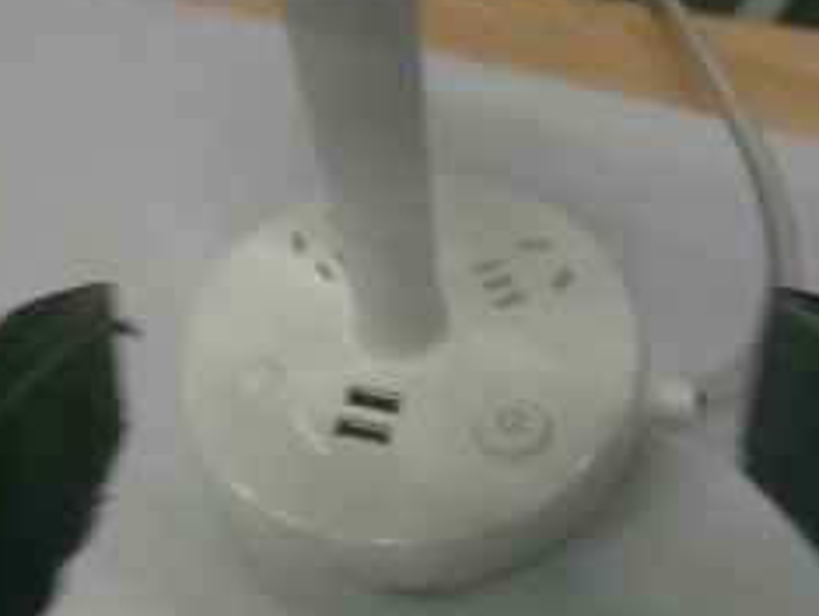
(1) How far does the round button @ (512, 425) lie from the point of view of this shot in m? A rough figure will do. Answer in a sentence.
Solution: It's 0.17 meters away.
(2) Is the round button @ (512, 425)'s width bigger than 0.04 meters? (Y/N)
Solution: N
